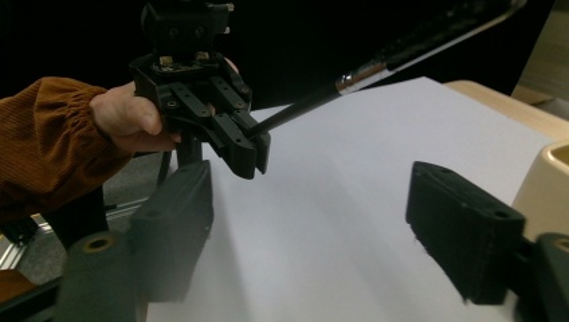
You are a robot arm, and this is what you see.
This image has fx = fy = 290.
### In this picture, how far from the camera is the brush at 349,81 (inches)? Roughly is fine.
4 in from the camera.

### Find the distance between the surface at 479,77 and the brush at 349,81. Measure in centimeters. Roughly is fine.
Approximately 123 cm.

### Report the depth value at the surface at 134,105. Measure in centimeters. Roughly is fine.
Approximately 21 cm.

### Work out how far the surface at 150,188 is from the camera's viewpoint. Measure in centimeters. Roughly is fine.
Its depth is about 150 cm.

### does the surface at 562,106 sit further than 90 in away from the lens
No.

